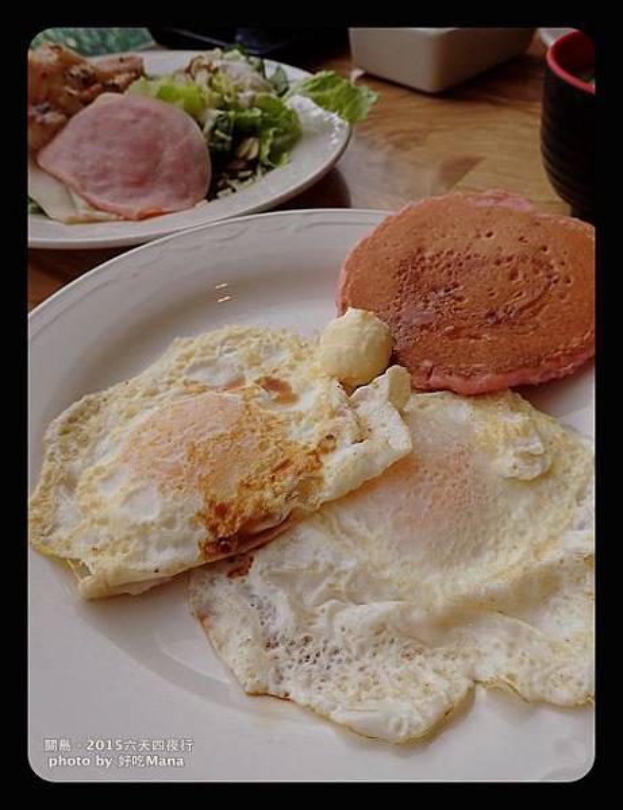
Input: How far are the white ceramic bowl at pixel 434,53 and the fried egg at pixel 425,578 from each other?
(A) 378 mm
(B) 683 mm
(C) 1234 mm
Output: (A) 378 mm
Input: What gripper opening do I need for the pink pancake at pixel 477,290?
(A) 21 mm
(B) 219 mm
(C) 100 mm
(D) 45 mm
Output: (C) 100 mm
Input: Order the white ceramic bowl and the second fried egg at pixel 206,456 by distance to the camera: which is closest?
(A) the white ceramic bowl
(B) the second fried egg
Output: (B) the second fried egg
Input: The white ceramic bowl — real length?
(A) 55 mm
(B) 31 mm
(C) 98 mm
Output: (C) 98 mm
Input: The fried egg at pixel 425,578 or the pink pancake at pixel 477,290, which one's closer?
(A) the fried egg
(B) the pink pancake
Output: (A) the fried egg
